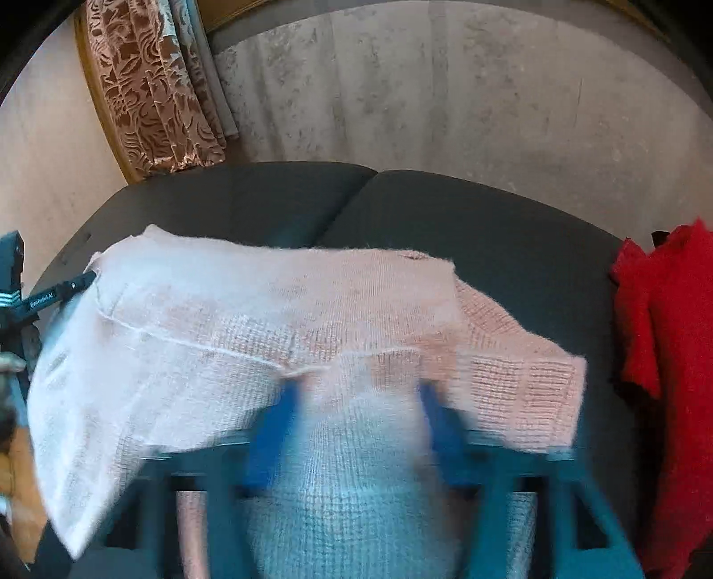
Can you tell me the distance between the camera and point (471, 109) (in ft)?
0.989

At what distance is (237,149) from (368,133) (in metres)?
0.324

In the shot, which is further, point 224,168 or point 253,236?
point 224,168

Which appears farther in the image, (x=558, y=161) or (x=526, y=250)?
(x=558, y=161)

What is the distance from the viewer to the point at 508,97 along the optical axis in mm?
257

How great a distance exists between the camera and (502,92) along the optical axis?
25.6 centimetres

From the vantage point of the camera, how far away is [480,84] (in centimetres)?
26.3

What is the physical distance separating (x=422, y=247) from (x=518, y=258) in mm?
87

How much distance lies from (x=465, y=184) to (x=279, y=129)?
1.312ft

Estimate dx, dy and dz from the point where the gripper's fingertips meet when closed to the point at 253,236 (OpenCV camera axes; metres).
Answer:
(-0.104, -0.103, 0.128)

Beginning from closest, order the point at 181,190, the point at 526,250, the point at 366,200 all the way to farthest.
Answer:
1. the point at 526,250
2. the point at 366,200
3. the point at 181,190

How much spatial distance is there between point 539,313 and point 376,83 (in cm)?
39.9

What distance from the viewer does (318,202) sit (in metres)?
0.280

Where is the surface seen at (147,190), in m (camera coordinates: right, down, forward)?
(-0.467, -0.253, 0.443)

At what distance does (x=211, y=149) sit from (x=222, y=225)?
26.2 centimetres

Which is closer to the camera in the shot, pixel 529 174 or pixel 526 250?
pixel 526 250

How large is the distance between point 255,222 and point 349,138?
0.281 m

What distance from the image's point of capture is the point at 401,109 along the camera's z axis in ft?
1.153

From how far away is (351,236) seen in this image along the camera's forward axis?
23.8cm

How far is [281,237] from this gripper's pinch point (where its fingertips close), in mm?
171

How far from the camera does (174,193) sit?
15.30 inches

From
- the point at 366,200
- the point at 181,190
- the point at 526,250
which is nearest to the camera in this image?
the point at 526,250

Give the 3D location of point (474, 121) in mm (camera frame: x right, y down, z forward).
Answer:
(177, -271, 315)

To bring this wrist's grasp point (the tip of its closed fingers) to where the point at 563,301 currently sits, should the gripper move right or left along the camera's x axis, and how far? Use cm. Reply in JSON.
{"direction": "right", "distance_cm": 16.8}

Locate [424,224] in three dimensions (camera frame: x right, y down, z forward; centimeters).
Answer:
(6.4, -7.3, 24.2)

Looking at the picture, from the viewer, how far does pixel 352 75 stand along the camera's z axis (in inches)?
12.91
